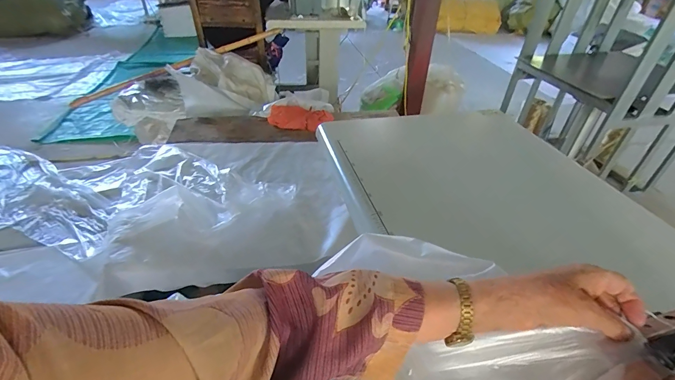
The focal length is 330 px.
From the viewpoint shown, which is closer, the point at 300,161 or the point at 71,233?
the point at 300,161

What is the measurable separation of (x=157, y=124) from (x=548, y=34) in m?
2.159

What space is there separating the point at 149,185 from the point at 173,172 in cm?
8.2

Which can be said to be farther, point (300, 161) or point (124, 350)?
point (300, 161)

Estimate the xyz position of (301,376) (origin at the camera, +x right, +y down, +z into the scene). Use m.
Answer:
(-0.029, 0.153, 0.273)

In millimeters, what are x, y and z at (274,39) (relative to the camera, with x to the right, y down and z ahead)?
(-386, -921, 2043)

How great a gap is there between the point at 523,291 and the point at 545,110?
7.854ft

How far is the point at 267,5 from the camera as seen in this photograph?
201.7cm

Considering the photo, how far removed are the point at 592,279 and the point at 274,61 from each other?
219.9 cm

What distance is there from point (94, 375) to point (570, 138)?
7.659ft

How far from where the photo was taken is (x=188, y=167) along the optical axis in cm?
112.8

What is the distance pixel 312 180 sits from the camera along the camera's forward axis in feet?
3.542

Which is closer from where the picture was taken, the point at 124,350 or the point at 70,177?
the point at 124,350

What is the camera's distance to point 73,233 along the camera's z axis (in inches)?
60.68

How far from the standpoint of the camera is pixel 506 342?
326 millimetres

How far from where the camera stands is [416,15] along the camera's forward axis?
186.0 cm

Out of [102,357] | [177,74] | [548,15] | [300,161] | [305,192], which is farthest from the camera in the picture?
[548,15]

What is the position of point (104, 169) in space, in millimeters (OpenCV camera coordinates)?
(-1323, -117, 1893)

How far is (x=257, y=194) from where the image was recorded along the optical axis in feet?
3.077

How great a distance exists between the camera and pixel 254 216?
0.909m

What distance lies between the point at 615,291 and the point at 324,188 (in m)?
0.804

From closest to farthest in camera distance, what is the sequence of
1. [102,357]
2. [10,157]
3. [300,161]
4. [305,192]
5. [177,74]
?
1. [102,357]
2. [305,192]
3. [300,161]
4. [177,74]
5. [10,157]

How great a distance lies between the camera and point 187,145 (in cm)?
124.0
